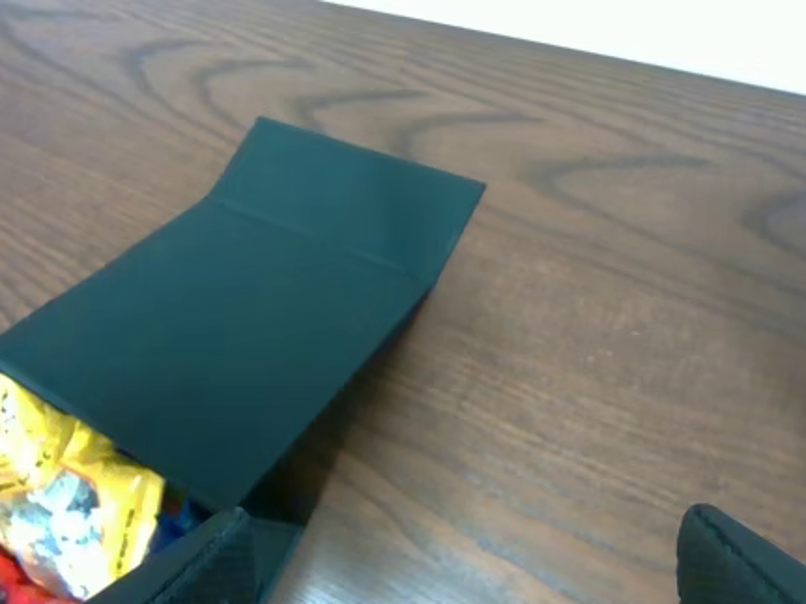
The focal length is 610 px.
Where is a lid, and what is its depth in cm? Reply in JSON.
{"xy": [199, 346], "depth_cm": 35.1}
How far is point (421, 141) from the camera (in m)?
0.431
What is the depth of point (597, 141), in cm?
39.9
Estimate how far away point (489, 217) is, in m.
0.397
